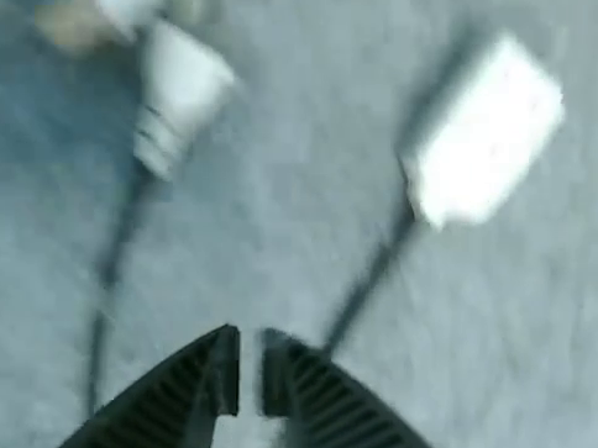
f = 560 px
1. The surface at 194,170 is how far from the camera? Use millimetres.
182 mm
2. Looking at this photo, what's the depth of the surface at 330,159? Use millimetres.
192 mm
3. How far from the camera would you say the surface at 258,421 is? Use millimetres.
187 mm
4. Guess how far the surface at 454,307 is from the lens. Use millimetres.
203 mm
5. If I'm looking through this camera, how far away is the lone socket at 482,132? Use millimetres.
185 mm
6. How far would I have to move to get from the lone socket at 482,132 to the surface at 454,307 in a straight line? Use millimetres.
63 mm
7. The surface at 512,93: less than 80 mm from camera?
nope
